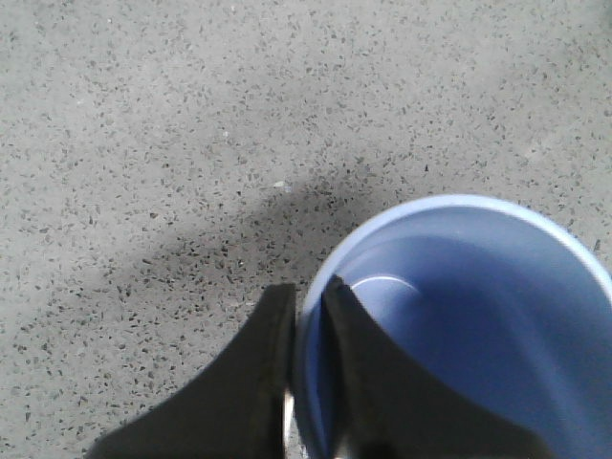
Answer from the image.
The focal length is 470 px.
Prompt: How far off is the spot at (425, 125) from whoever took this picture?
a: 2.9 cm
b: 5.9 cm
c: 11.8 cm
d: 23.6 cm
Response: d: 23.6 cm

Prompt: Which sits further from the lens, the spot at (232, 75) or the spot at (399, 373)?
a: the spot at (232, 75)
b: the spot at (399, 373)
Response: a: the spot at (232, 75)

Prompt: If I drew a straight line from the spot at (425, 125) to the spot at (399, 373), how long would it be?
a: 6.0 cm
b: 10.3 cm
c: 17.8 cm
Response: c: 17.8 cm

